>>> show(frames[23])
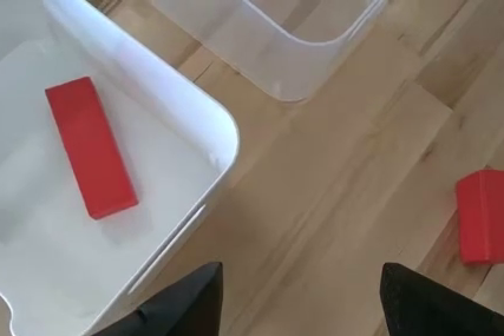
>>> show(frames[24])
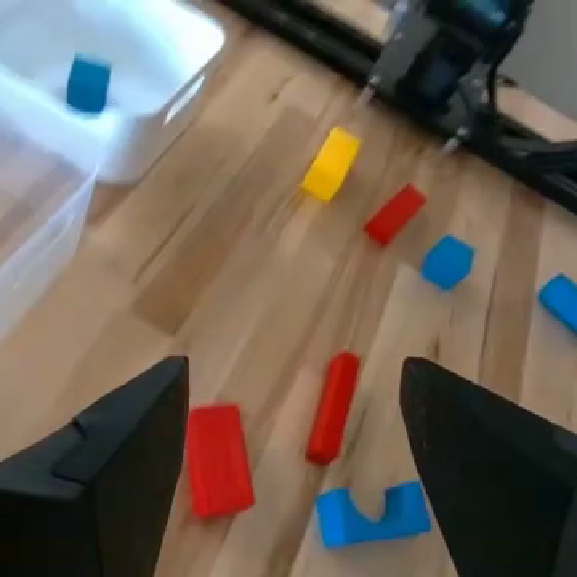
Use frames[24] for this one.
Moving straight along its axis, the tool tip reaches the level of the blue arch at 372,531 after 6 inches.
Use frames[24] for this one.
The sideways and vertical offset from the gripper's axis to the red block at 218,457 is 1 inch to the left and 5 inches down.
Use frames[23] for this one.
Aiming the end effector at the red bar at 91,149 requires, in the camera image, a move up.
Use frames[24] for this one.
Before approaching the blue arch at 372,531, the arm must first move 2 inches to the right and 7 inches down.
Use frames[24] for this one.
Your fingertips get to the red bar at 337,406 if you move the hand 2 inches to the right, 5 inches down and 8 inches forward.
